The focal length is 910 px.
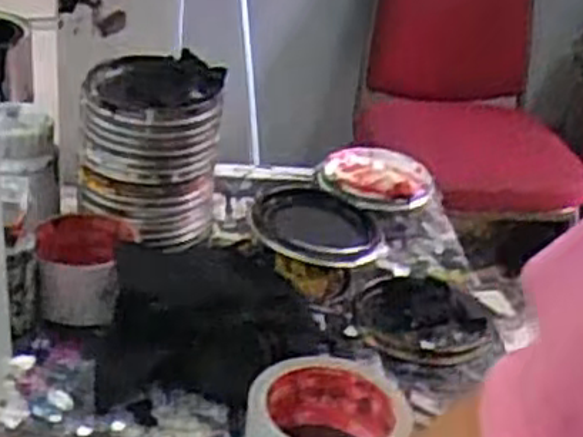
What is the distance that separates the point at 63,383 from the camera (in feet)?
1.845

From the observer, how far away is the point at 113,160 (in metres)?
0.653

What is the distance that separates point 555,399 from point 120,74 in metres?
0.459

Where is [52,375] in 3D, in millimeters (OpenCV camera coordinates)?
(-153, 100, 567)

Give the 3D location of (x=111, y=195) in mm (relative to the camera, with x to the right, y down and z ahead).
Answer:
(-132, -17, 663)

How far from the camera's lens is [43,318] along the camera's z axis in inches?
23.53

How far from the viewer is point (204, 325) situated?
64.3cm

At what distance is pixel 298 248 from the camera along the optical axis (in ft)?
2.256

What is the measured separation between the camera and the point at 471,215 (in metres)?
1.838

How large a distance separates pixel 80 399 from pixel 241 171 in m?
0.378

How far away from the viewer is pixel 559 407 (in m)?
0.320

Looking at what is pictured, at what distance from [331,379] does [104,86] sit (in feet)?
0.909

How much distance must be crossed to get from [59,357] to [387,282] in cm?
27.3

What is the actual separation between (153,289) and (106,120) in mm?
124

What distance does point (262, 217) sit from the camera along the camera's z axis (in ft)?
2.329

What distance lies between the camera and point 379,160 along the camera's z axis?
90.2 centimetres

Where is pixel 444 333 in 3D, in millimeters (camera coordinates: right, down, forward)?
(110, 85, 689)

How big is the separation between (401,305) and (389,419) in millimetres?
159
